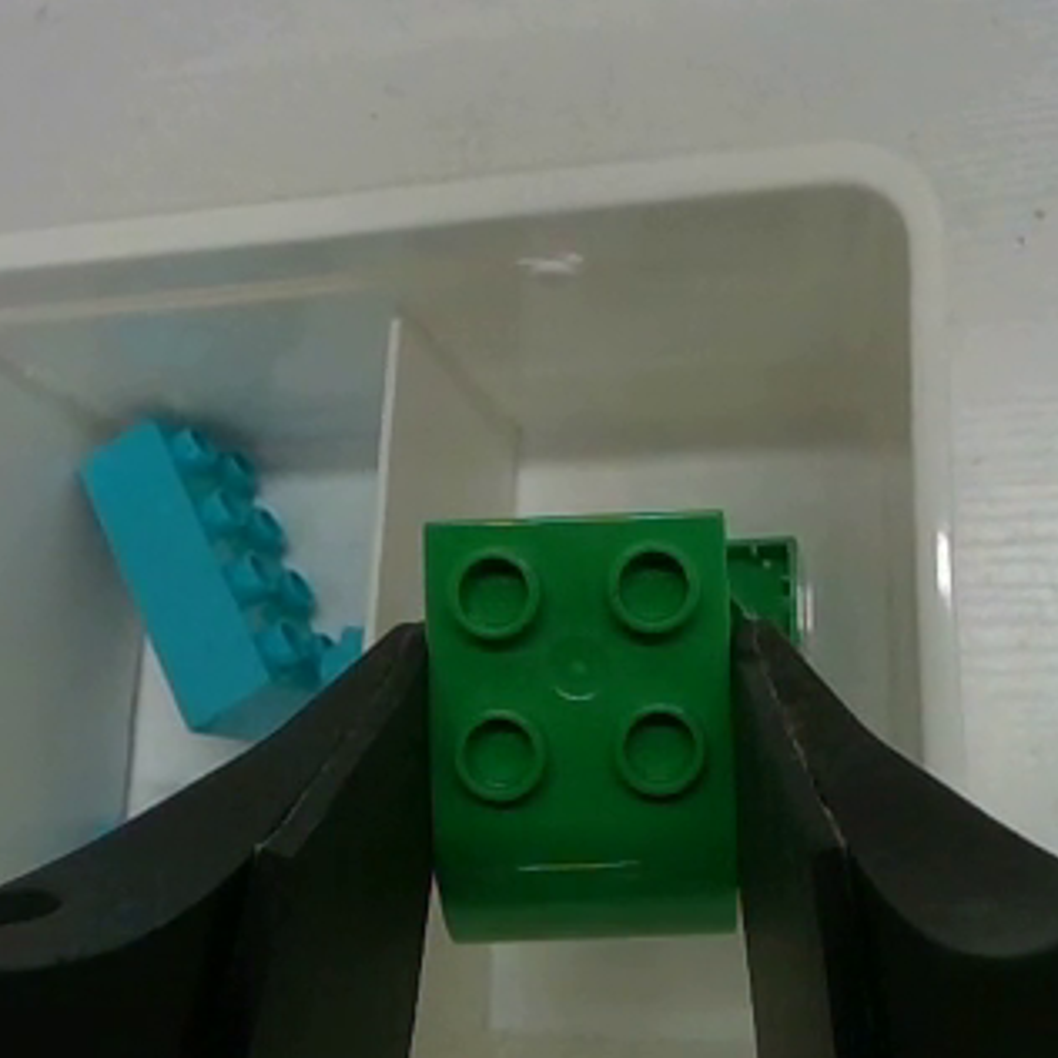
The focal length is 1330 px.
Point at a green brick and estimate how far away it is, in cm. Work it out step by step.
Pixel: (580, 708)
Endpoints: (574, 521), (589, 936)
Apparent span = sqrt((589 - 574)^2 + (936 - 521)^2) = 415 px
True span ≈ 4.2 cm
Distance from the camera = focal length * true span / apparent span = 1330 * 4.2 / 415 = 13.5 cm
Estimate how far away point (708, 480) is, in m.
0.271
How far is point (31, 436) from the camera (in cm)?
25.6
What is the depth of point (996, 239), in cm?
27.0
